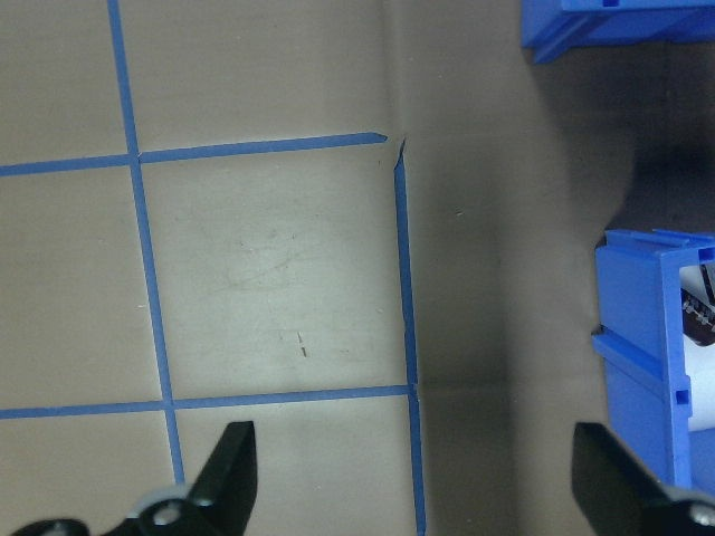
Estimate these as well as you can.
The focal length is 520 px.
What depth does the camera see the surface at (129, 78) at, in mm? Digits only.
465
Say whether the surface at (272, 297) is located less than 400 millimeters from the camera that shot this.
Nope.
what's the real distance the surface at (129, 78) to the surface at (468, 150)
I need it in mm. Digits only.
312
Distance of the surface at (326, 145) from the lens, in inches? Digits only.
18.4
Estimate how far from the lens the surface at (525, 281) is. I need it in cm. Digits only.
47.9
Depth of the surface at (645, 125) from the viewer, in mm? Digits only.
456
